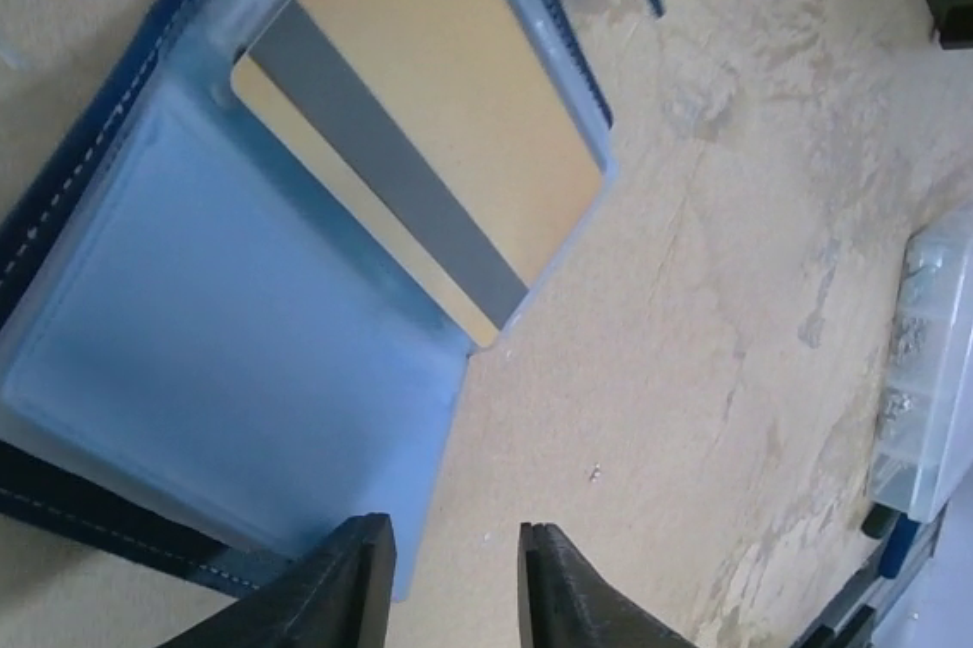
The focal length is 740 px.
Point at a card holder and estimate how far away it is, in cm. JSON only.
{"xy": [174, 385], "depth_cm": 13.1}
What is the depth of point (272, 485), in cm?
15.2
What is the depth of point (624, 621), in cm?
9.2
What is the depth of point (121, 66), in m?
0.120
